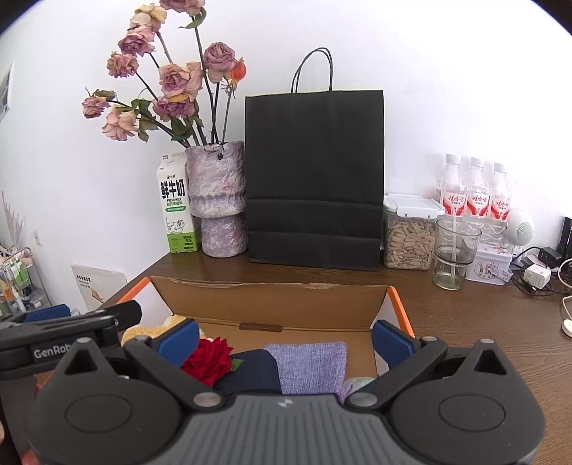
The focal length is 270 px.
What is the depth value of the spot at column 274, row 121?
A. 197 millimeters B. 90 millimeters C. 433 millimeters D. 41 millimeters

C. 433 millimeters

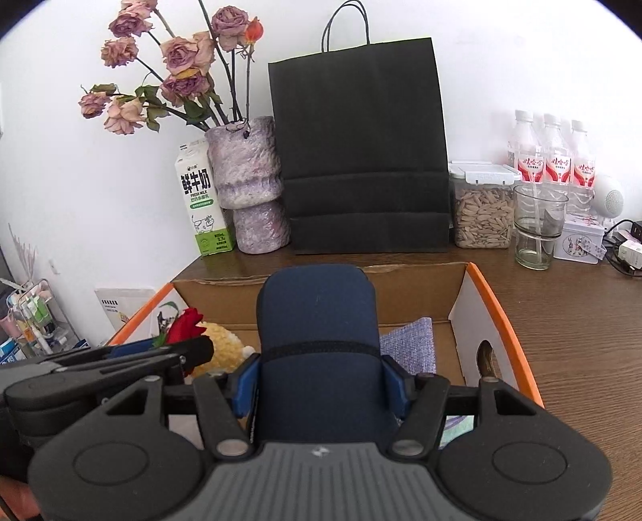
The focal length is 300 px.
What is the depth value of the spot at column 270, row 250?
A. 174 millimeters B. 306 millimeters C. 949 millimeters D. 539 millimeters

D. 539 millimeters

